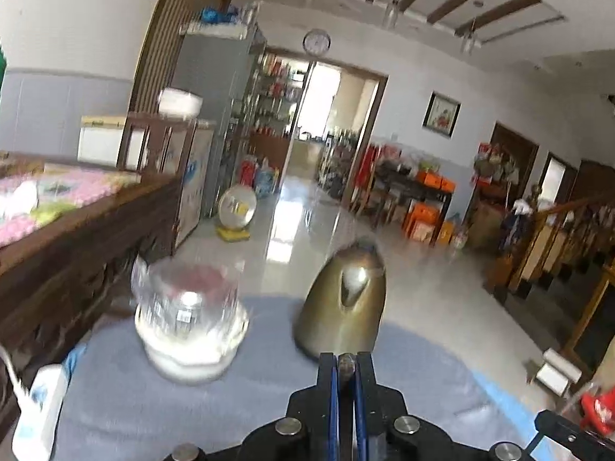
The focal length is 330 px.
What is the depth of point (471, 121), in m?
4.150
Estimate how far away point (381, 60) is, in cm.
372.8
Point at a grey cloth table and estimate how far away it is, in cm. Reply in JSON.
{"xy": [153, 423], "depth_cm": 35.8}
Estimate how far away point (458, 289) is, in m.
2.953
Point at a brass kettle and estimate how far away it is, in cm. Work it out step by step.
Location: (345, 306)
Edge pixels: (308, 291), (383, 311)
Span in the image = sqrt((383 - 308)**2 + (311 - 291)**2) = 78 px
Physical span ~ 13.5 cm
Depth = focal length * physical span / span in the image = 330 * 13.5 / 78 = 57.1 cm
